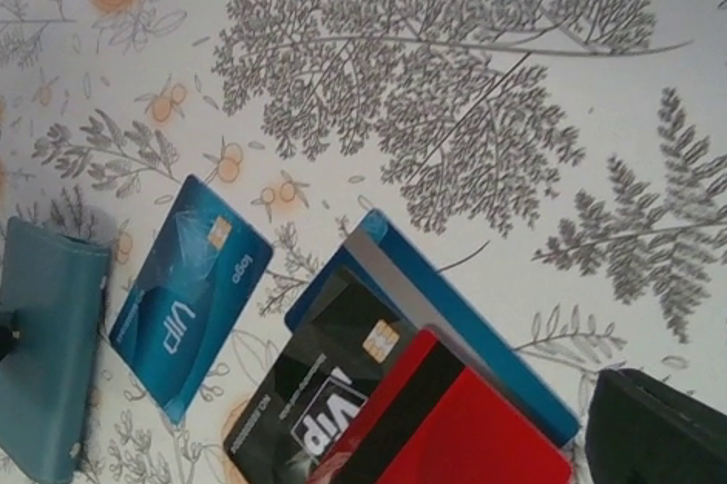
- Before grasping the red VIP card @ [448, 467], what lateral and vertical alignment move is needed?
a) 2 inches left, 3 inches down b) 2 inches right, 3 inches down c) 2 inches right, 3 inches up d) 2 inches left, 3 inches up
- b
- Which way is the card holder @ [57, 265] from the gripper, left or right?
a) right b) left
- b
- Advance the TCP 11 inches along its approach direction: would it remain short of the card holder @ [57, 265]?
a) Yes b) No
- b
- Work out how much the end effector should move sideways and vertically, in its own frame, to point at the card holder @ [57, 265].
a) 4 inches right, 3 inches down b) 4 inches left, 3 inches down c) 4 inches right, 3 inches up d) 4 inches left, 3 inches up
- b
